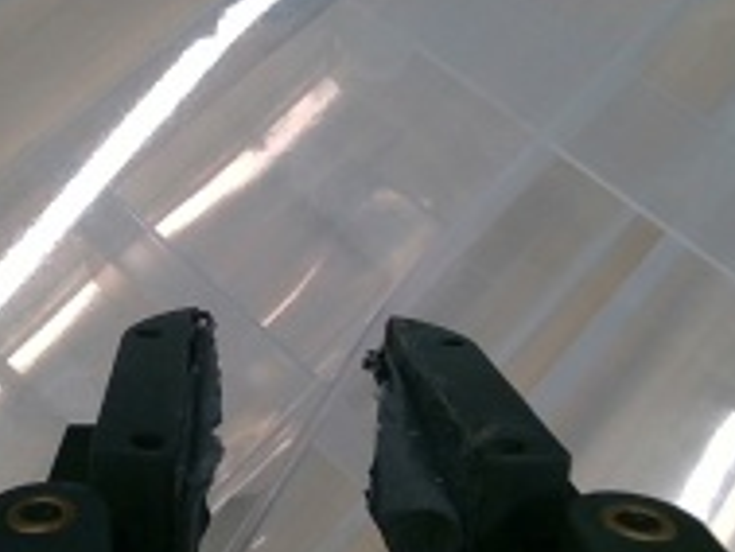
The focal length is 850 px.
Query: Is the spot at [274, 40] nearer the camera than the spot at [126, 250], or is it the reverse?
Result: The spot at [126, 250].
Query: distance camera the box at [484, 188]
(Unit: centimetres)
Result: Approximately 31.2cm.
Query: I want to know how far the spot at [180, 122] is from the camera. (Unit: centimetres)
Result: Approximately 30.5cm.
